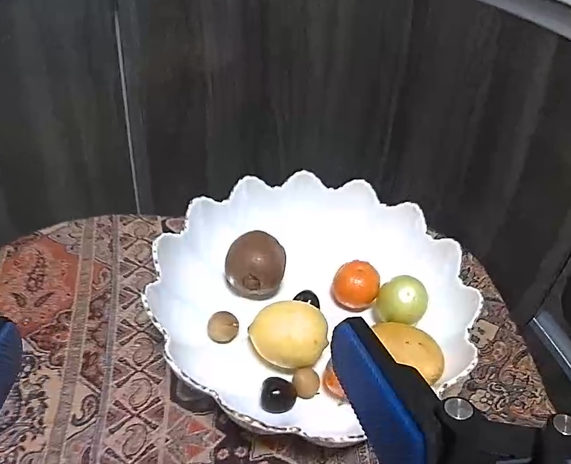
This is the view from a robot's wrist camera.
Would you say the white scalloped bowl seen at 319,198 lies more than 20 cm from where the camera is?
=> yes
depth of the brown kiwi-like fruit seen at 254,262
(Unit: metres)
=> 0.370 m
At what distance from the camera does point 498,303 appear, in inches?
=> 16.8 in
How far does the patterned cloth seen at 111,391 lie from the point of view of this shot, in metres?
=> 0.304 m
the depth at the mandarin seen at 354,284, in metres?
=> 0.382 m
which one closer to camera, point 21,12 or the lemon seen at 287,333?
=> the lemon seen at 287,333
